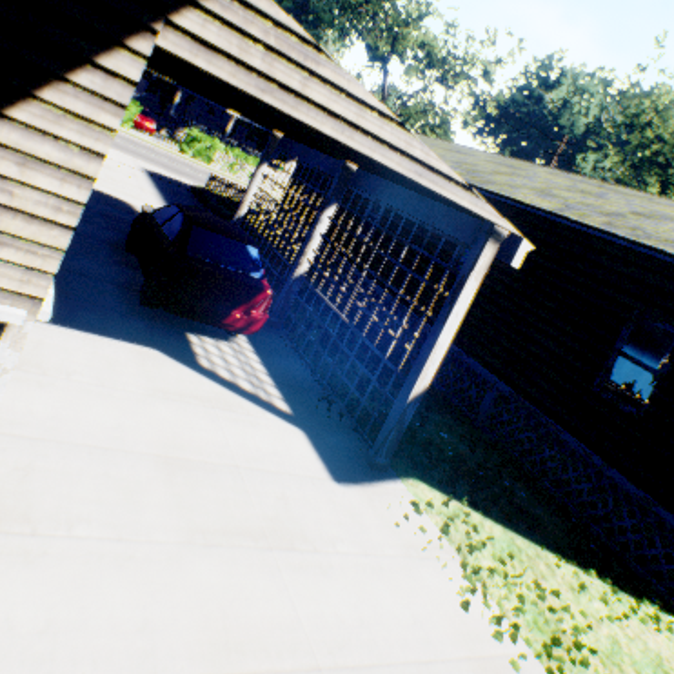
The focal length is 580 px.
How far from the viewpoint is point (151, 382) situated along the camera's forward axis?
7729mm

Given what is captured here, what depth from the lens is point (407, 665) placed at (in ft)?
17.0

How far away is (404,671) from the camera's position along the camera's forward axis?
5.12 meters

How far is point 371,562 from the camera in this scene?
6.28 meters

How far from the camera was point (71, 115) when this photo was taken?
16.0 ft

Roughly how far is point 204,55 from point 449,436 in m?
7.93

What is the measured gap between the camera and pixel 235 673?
4.43 metres

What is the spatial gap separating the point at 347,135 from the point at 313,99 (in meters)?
0.53

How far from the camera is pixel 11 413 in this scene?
595cm

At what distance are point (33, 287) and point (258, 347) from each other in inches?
216

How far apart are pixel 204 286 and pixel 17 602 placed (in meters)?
5.79

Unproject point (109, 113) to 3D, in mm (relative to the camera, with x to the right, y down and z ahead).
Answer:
(-1948, -1949, 4967)

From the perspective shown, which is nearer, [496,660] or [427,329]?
[496,660]

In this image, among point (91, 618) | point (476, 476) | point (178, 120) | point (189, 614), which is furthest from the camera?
point (178, 120)

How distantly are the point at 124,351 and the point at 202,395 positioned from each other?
1.24 metres

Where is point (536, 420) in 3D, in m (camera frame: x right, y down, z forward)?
(3.80, 1.52, 11.01)

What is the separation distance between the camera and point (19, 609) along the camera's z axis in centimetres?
417

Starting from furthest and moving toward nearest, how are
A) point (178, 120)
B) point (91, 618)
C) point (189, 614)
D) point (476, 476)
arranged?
point (178, 120), point (476, 476), point (189, 614), point (91, 618)

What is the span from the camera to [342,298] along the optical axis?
709 inches

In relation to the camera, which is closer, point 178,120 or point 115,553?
point 115,553

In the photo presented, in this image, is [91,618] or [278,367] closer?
[91,618]

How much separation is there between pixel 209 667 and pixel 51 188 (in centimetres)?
391

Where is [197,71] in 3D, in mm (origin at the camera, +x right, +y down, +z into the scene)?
(-1423, -2727, 5753)
